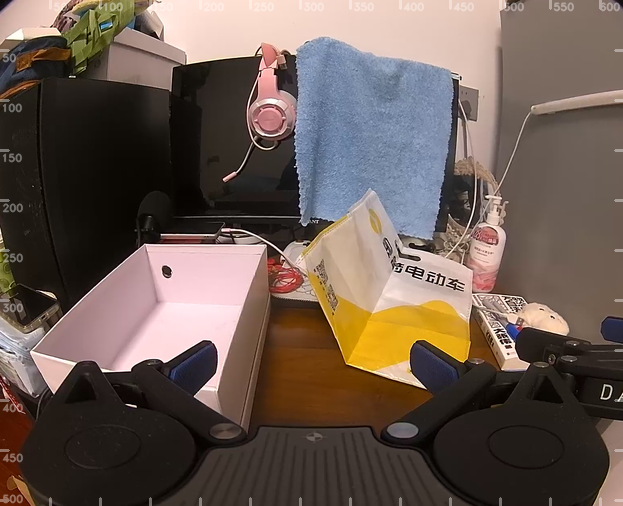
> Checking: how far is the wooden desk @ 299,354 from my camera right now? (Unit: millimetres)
388 millimetres
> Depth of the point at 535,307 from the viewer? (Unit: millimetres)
379 millimetres
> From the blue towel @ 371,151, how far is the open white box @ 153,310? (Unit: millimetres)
493 millimetres
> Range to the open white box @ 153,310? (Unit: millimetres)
458 millimetres
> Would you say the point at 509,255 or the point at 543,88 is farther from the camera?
the point at 509,255
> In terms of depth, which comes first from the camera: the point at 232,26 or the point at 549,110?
the point at 549,110
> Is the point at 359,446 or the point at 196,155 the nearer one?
the point at 359,446
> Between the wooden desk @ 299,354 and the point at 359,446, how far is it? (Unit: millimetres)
350 millimetres
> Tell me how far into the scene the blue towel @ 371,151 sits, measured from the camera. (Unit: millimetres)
554 millimetres
